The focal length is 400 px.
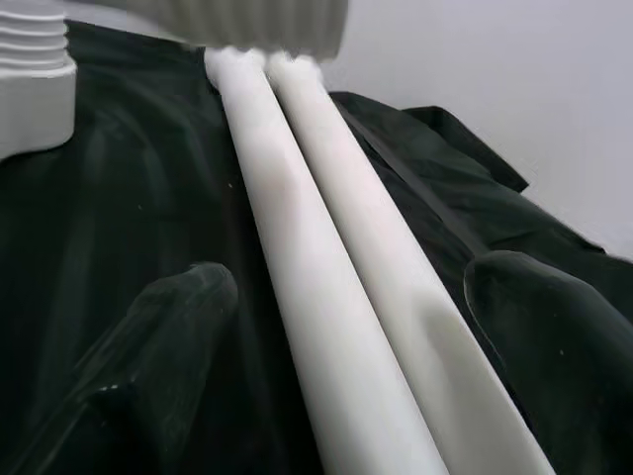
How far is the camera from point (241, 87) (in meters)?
0.24

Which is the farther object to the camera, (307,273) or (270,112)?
(270,112)

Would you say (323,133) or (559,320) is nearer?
(559,320)

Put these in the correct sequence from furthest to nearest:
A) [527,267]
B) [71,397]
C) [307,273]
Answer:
[307,273] > [527,267] > [71,397]

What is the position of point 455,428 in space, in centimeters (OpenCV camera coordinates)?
(3.5, 5.0, 10.2)

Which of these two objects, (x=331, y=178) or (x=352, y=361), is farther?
(x=331, y=178)

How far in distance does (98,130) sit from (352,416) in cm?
19.9

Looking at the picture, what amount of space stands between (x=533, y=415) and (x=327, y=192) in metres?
0.13

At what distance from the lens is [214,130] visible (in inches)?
9.90

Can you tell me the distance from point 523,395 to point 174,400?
0.07 m

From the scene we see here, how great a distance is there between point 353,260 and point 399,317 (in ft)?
0.11

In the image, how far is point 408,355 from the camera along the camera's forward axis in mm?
115

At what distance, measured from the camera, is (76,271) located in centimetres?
13.6

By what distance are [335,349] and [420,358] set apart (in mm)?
24

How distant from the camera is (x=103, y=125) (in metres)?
0.22

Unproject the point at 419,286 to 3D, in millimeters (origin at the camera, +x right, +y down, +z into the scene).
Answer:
(34, 18, 132)

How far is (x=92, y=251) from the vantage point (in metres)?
0.15

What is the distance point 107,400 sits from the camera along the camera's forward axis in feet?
0.19

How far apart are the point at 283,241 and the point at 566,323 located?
0.331ft

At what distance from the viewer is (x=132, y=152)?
21.0 cm

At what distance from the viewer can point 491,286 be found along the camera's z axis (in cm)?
8.9

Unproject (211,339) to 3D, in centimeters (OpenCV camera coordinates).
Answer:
(-2.2, 2.3, 8.5)

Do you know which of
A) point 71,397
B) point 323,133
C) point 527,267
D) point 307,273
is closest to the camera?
point 71,397
